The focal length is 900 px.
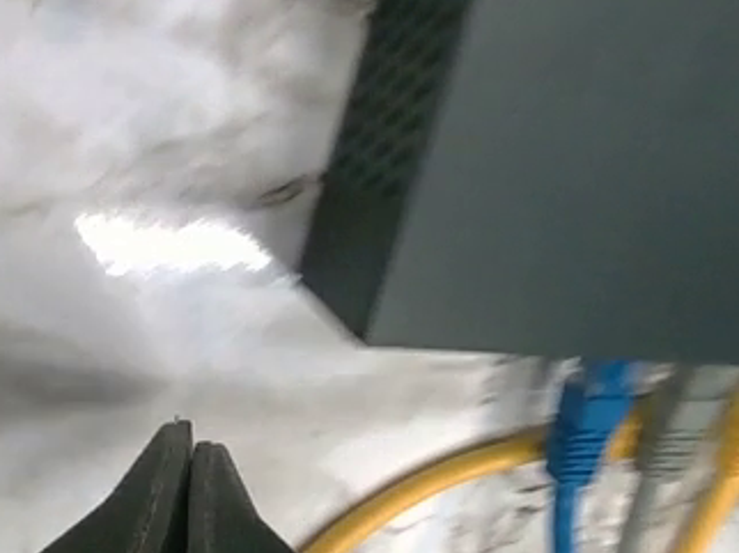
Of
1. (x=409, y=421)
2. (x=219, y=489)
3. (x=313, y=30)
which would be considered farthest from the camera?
(x=409, y=421)

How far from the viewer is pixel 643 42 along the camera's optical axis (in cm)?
14.1

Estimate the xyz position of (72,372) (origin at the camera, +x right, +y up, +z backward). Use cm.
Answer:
(-5.0, -1.6, -14.7)

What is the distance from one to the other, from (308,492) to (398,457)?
0.02 metres

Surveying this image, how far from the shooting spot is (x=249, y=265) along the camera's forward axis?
0.510 ft

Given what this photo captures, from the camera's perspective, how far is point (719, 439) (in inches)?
9.28

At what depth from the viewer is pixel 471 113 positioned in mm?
132

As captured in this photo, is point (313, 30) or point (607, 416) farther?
point (607, 416)

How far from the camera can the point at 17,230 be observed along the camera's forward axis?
5.21 inches

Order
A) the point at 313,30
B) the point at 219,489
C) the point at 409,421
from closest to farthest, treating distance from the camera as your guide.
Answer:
the point at 219,489 < the point at 313,30 < the point at 409,421

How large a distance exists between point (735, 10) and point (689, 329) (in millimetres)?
58

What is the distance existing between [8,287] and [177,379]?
36 mm

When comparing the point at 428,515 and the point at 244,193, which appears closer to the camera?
the point at 244,193

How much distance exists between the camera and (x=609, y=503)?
240mm

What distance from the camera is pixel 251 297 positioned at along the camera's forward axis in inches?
6.24

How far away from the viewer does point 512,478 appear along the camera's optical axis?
0.22 meters

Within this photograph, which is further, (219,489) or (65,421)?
(65,421)

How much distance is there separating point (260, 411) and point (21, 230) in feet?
0.20

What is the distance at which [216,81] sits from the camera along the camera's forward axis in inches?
5.49

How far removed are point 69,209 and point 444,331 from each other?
0.06m

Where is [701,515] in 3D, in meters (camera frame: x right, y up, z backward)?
(0.087, -0.064, -0.248)

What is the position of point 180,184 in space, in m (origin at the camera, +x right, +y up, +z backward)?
(-0.030, 0.015, -0.143)
